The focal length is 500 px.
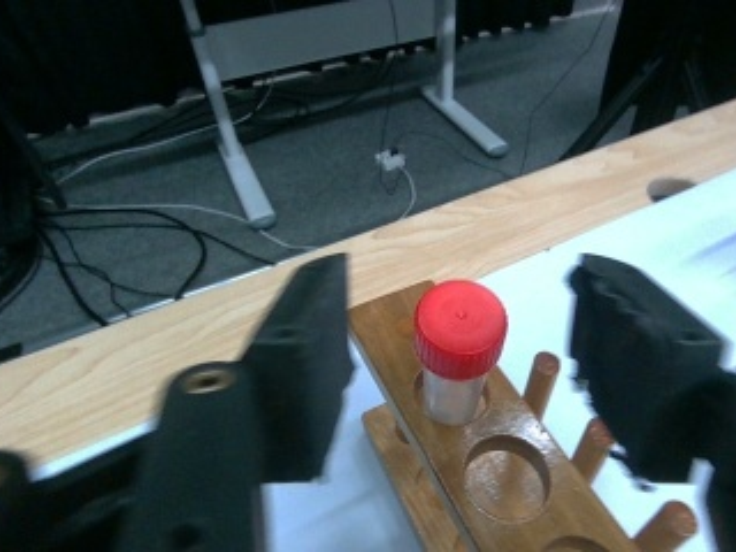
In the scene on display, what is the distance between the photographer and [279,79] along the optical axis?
198.7cm

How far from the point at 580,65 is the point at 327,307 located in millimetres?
2232

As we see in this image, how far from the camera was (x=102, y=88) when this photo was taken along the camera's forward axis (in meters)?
1.77

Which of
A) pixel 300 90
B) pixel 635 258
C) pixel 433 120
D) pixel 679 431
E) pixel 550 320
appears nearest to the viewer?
pixel 679 431

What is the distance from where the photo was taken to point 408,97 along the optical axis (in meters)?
1.84

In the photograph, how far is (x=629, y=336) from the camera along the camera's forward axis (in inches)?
3.07

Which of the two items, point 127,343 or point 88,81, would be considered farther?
point 88,81

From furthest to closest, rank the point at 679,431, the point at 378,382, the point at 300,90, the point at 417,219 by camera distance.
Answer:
the point at 300,90 > the point at 417,219 > the point at 378,382 > the point at 679,431

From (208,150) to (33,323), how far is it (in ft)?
2.45

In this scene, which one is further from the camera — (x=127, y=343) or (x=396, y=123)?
(x=396, y=123)

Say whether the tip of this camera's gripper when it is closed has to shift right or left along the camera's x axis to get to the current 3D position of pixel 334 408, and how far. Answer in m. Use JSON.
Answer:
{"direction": "left", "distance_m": 0.026}

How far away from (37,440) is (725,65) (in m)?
1.49

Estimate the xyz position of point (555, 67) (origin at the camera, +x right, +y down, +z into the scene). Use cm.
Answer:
(75.5, -83.9, 194.3)

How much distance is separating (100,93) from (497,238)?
183.0 cm

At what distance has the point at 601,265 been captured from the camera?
9.4 cm

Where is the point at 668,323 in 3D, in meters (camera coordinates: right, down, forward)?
(0.046, 0.007, 0.072)

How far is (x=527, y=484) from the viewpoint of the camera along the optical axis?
13.0 centimetres

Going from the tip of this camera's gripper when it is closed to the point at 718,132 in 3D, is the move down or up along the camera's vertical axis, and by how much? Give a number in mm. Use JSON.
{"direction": "up", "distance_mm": 143}

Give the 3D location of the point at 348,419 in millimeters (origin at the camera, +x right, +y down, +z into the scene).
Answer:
(-9, 69, 242)

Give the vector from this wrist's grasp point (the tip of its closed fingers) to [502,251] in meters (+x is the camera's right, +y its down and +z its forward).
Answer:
(0.074, -0.025, 0.233)

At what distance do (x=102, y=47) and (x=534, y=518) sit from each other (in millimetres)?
1985

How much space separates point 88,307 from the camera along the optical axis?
1.19 meters

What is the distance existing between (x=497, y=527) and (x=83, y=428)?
0.779 ft

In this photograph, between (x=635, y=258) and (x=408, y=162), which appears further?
(x=408, y=162)

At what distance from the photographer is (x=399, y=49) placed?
2064 millimetres

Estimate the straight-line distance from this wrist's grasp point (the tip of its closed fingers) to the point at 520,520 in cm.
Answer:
5.7

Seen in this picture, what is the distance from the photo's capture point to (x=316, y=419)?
0.08m
